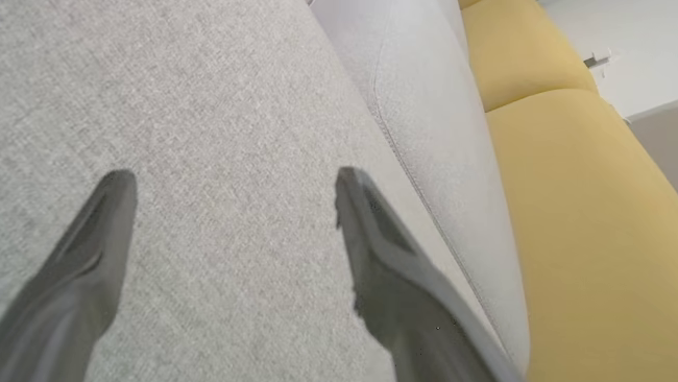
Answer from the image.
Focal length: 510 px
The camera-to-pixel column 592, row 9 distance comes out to 2.78 metres.
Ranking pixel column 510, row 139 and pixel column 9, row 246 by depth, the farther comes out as pixel column 510, row 139.
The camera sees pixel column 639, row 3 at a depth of 2.57 metres.
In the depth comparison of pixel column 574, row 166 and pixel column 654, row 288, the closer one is pixel column 654, row 288.
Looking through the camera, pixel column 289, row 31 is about 0.31 metres away.
